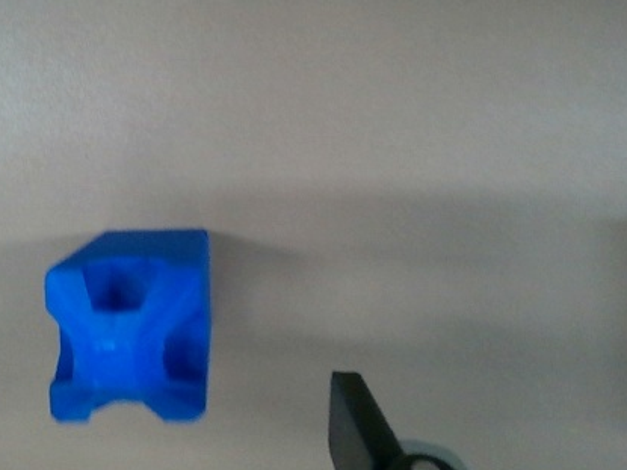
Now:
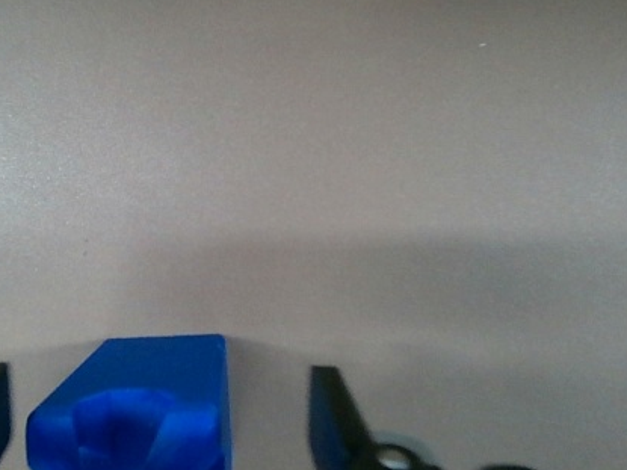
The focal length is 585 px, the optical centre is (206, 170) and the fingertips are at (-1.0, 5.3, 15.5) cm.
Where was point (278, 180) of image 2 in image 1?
[261, 96]
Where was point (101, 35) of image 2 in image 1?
out of view
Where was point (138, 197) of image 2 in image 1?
[134, 107]
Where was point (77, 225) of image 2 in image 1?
[80, 131]
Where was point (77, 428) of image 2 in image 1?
[86, 280]
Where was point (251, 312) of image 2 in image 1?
[233, 211]
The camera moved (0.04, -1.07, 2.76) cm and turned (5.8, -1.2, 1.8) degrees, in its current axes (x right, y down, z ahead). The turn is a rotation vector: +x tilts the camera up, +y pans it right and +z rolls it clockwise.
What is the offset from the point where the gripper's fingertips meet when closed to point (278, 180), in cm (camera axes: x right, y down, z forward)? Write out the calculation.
Match in image 1: (261, 96)
Lens distortion: small
Corrected for the turn = (261, 96) rotated by (-5.8, 1.2, -1.8) degrees = (272, 154)
Disparity in y = 154 − 180 = -26 px
Pixels from centre = 154 − 170 = -16 px
Depth = (focal length × move down − pixels from centre × move ahead) / disparity = (585 × (-1.07) − (-16) × 2.76) / (-26) = (-625.95 − (-44.16)) / (-26) = -581.79 / (-26) = 22.4 cm
Right of the camera = (x − centre x) × depth / focal length = (278 − 206) × 22.4 / 585 = 2.8 cm
Down from the camera = (y − centre y) × depth / focal length = (180 − 170) × 22.4 / 585 = 0.4 cm
From the fingertips = (right, down, depth) − fingertips = (2.8, 0.4, 22.4) − (-1.0, 5.3, 15.5) = (3.8, -4.9, 6.9) cm
Between the fingers? no
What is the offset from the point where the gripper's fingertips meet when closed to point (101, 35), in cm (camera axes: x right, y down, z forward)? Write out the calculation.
Match in image 1: out of view, so can't triangulate
Estimated depth ≈ 22.4 cm
Right of the camera = (x − centre x) × depth / focal length = (101 − 206) × 22.4 / 585 = -4.0 cm
Down from the camera = (y − centre y) × depth / focal length = (35 − 170) × 22.4 / 585 = -5.2 cm
From the fingertips = (right, down, depth) − fingertips = (-4.0, -5.2, 22.4) − (-1.0, 5.3, 15.5) = (-3.0, -10.5, 6.9) cm
Between the fingers? no
